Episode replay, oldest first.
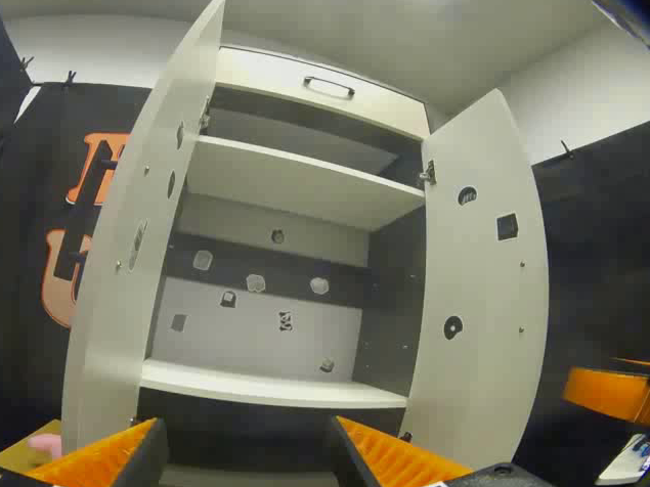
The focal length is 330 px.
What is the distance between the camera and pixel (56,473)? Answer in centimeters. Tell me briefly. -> 5.3 cm or so.
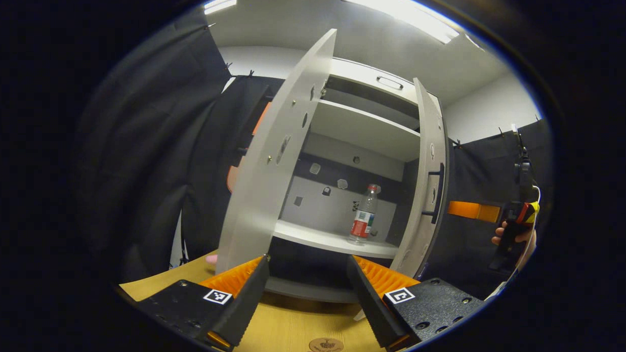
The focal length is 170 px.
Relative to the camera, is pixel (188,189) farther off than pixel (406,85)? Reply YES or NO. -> YES
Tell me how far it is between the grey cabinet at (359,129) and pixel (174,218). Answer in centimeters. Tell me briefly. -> About 106.8 cm apart.
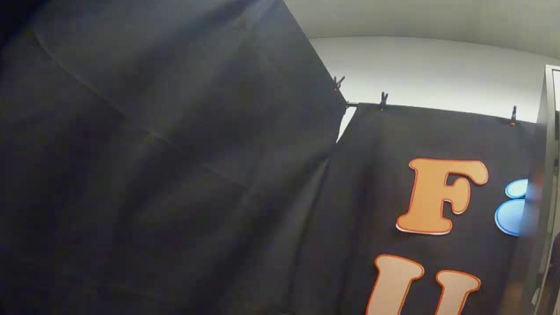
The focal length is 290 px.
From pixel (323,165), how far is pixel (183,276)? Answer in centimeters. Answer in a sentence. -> I get 69.4 cm.
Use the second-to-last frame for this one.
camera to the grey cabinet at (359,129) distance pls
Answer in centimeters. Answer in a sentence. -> It's 55.1 cm away.
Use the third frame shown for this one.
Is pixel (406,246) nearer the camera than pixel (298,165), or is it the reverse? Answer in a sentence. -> That would be pixel (406,246).
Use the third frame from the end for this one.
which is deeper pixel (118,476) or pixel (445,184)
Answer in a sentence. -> That's pixel (445,184).
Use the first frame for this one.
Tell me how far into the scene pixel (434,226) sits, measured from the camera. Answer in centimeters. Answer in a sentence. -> The camera is 63.2 cm from pixel (434,226).
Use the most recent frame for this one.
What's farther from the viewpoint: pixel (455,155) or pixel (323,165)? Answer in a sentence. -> That would be pixel (323,165).
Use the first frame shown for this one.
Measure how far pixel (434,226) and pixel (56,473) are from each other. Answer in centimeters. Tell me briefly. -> Best guess: 66.6 cm.
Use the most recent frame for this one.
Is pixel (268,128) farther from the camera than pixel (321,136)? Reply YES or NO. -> NO
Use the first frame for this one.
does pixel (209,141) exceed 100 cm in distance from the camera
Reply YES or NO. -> NO
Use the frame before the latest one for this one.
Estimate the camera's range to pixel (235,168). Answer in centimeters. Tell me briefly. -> 90.2 cm or so.
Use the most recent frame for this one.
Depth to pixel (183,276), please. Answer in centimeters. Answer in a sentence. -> It's 57.8 cm away.
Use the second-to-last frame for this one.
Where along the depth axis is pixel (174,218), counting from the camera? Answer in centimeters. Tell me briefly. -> Depth: 63.7 cm.
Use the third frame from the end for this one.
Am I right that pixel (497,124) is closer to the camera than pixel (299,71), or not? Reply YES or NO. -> YES
